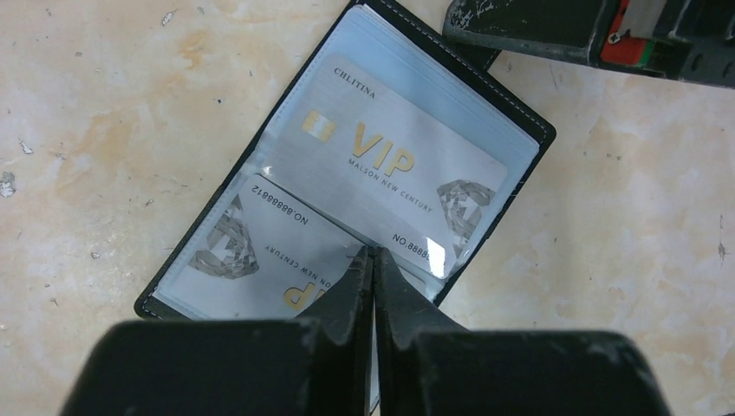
**Is the separation between the spot at (x=660, y=74) and the camera under 200 mm? Return a boolean.**
true

**Is the separation between the spot at (x=308, y=152) and the camera under 200 mm? Return a boolean.**
true

**Is the separation between the spot at (x=407, y=63) and the camera under 360 mm? Return a boolean.**
true

